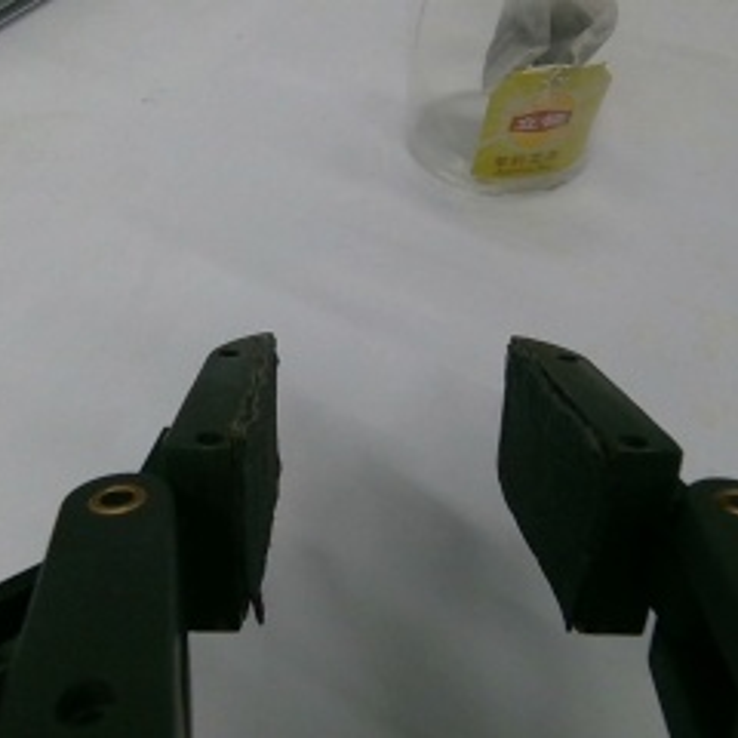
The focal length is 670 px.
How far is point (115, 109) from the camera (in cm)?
19.5
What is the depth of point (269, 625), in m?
0.108
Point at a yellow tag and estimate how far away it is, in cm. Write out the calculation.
Pixel: (542, 103)
Edges: (484, 123), (591, 123)
Size in pixels = 591 - 484 = 107 px
Real size ≈ 2.6 cm
Depth = focal length · real size / size in pixels = 670 · 2.6 / 107 = 16.3 cm
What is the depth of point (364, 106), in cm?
19.3
